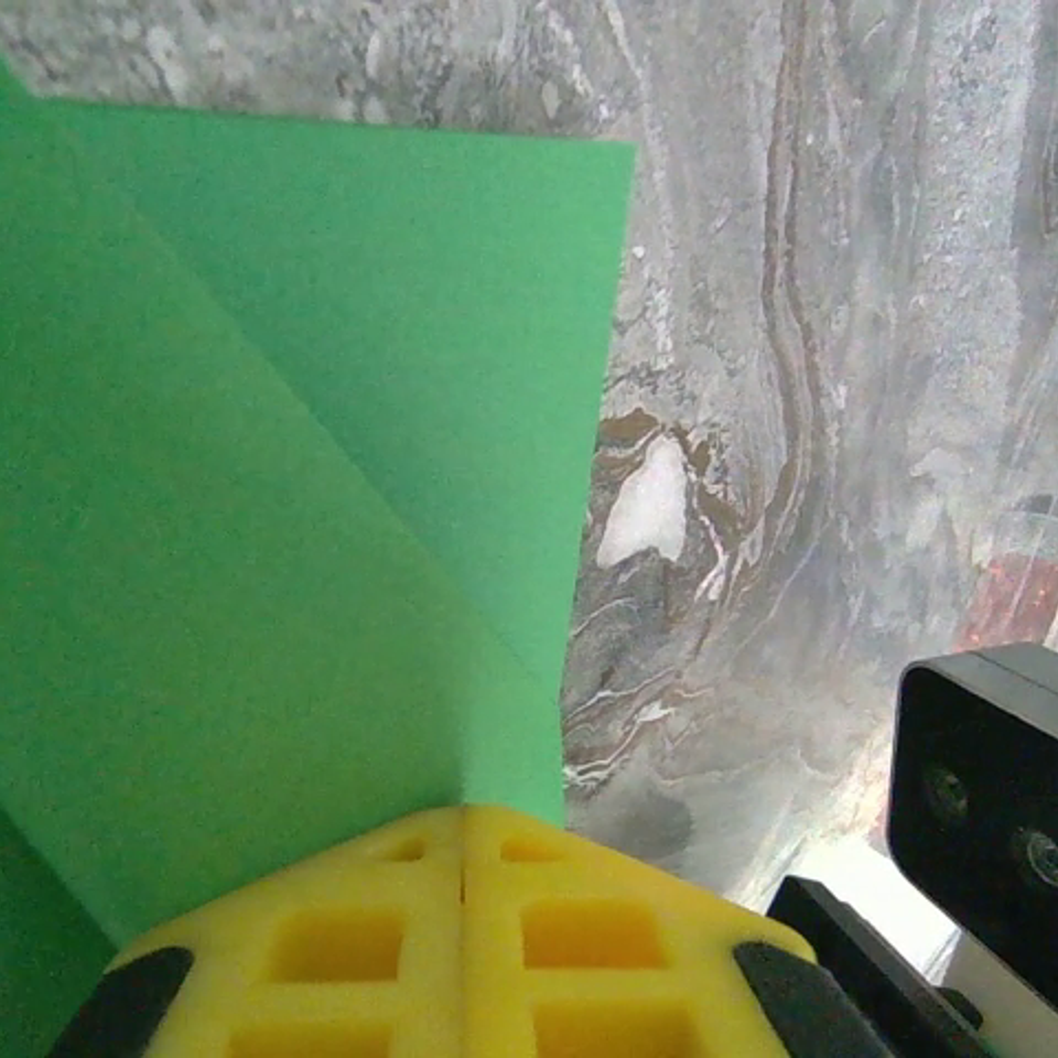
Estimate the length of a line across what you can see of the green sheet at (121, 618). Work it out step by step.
True size ≈ 5.7 cm
Edges: (89, 916), (176, 114)
Apparent size = √((176 − 89)² + (916 − 114)²) = 807 px
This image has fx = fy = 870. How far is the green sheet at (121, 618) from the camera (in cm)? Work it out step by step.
Distance = focal length × true size ÷ apparent size = 870 × 5.7 ÷ 807 = 6.1 cm
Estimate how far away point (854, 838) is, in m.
0.268
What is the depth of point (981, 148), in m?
0.161
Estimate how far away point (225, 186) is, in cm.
5.8
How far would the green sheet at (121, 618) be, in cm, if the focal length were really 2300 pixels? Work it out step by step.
Distance = focal length × true size ÷ apparent size = 2300 × 5.7 ÷ 807 = 16.2 cm
